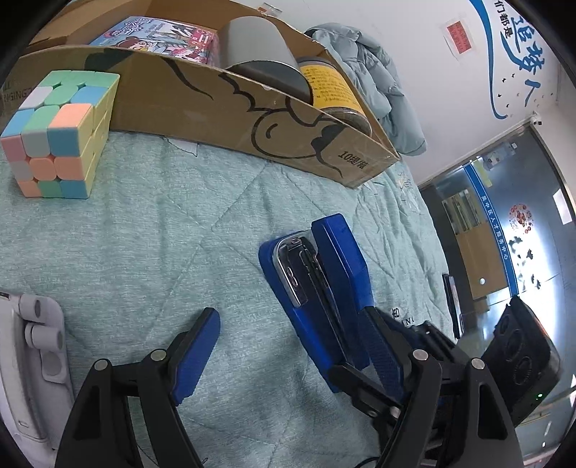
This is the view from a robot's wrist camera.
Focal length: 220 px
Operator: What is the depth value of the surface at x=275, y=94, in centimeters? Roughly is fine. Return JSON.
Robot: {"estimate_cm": 12}
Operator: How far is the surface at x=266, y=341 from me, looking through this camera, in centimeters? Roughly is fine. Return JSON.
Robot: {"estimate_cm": 13}
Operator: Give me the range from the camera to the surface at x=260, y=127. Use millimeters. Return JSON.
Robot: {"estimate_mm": 154}
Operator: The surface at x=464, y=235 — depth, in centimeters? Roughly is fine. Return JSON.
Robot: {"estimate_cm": 184}
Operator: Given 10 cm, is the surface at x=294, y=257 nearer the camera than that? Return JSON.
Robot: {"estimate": false}
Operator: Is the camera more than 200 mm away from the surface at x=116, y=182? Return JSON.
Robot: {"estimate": false}
